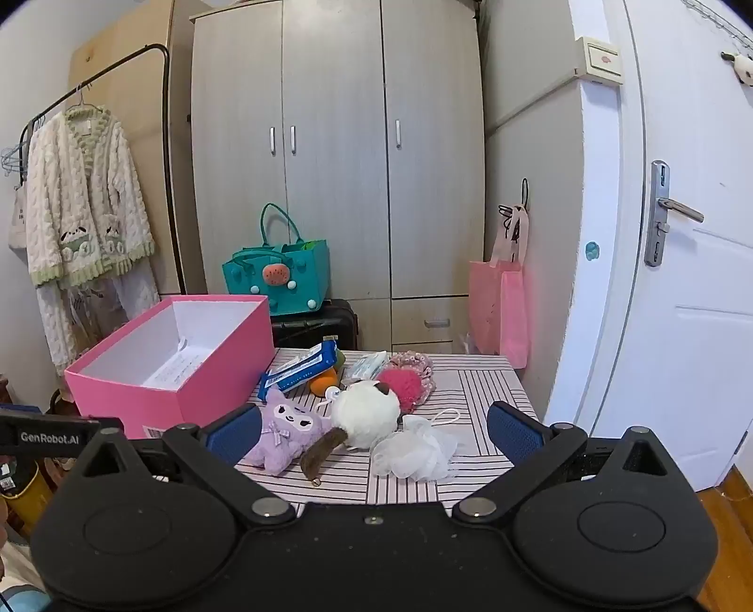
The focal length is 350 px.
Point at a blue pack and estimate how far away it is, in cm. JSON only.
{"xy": [317, 360], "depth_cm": 47.5}
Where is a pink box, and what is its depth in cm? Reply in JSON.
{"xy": [187, 362], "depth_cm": 56.6}
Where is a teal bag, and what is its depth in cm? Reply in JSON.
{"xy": [291, 275], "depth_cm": 105.3}
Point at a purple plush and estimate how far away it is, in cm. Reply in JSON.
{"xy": [291, 430], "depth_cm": 37.1}
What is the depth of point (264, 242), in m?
1.17
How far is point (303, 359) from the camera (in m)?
0.50
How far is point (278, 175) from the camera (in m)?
1.11
